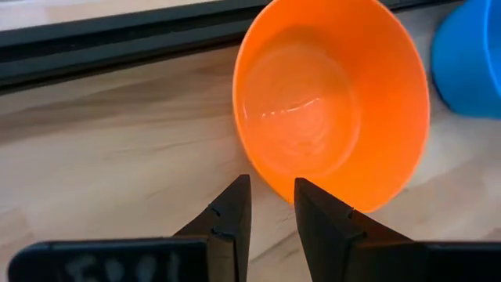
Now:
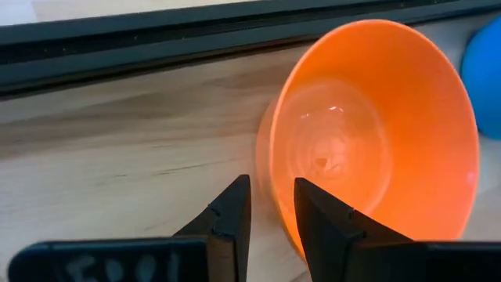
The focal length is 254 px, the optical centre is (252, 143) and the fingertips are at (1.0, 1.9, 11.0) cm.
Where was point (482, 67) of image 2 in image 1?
[448, 50]
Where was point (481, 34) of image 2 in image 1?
[448, 19]
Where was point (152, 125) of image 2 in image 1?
[147, 109]
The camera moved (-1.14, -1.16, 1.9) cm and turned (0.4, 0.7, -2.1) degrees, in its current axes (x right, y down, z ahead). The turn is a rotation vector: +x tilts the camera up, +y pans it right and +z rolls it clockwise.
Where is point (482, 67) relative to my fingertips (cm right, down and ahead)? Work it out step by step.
Same point in image 1: (448, 50)
Lens distortion: small
Corrected for the turn = (448, 50) rotated by (-0.4, -0.7, 2.1) degrees = (446, 60)
Shift in x = 446 - 482 = -36 px
Pixels from centre = 446 - 252 = 194 px
Depth = (focal length * move right - pixels from centre * move ahead) / shift = (254 * (-1.14) - 194 * 1.9) / (-36) = (-289.56 - 368.6) / (-36) = -658.16 / (-36) = 18.3 cm
Right of the camera: about 16.8 cm
Down from the camera: about -5.5 cm
From the fingertips = (right, down, depth) - fingertips = (16.8, -5.5, 18.3) - (1.0, 1.9, 11.0) = (15.8, -7.4, 7.3) cm
Between the fingers? no
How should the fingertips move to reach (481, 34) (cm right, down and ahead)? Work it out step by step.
Same point in image 1: (448, 19)
Lens distortion: small
Corrected for the turn = (448, 19) rotated by (-0.4, -0.7, 2.1) degrees = (447, 29)
Shift in x = 447 - 481 = -34 px
Pixels from centre = 447 - 252 = 195 px
Depth = (focal length * move right - pixels from centre * move ahead) / shift = (254 * (-1.14) - 195 * 1.9) / (-34) = (-289.56 - 370.5) / (-34) = -660.06 / (-34) = 19.4 cm
Right of the camera = (x - centre x) * depth / focal length = (481 - 252) * 19.4 / 254 = 17.5 cm
Down from the camera = (y - centre y) * depth / focal length = (34 - 143) * 19.4 / 254 = -8.3 cm
From the fingertips = (right, down, depth) - fingertips = (17.5, -8.3, 19.4) - (1.0, 1.9, 11.0) = (16.5, -10.2, 8.4) cm
Between the fingers? no
